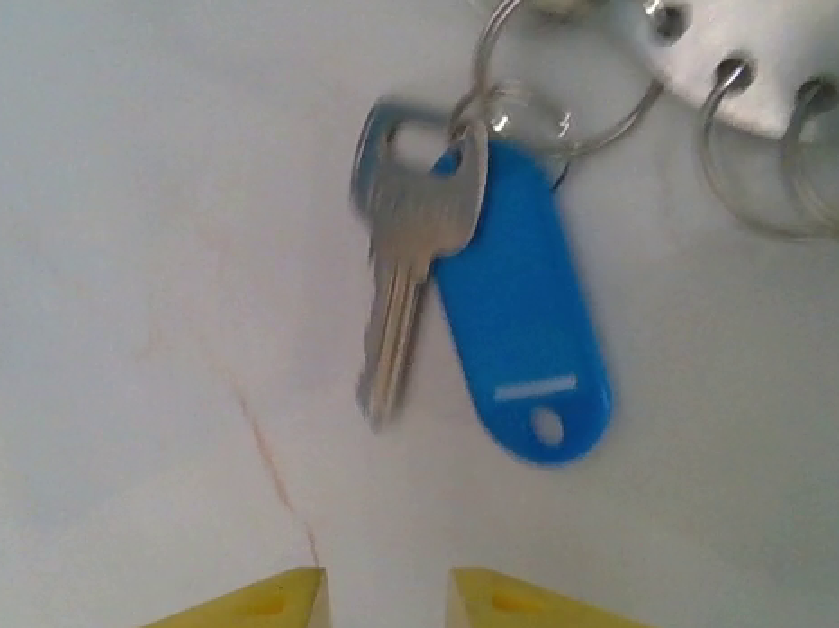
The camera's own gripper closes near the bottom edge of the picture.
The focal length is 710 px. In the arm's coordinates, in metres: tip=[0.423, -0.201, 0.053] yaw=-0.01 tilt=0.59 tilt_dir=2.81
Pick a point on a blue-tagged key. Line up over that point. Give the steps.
Blue-tagged key: at (510, 288)
Going straight down, the gripper lands at: (482, 509)
Error right in the picture ≈ 0.005 m
Error up in the picture ≈ 0.038 m
Picture right, in the arm's axes = (cos(yaw), sin(yaw)) = (cos(-0.01), sin(-0.01)) = (1.000, -0.010)
Picture up, in the arm's axes = (-sin(yaw), cos(yaw)) = (0.010, 1.000)
Move = error right · picture right + error up · picture up = 0.005 · (1.000, -0.010) + 0.038 · (0.010, 1.000) = (0.005, 0.038) m
New position = tip + move = (0.423, -0.201) + (0.005, 0.038) = (0.428, -0.163) m
Distance to move = √(0.005² + 0.038²) = 0.038 m
Lined up already (within 0.02 m)? 0.038 ≥ 0.02, so no
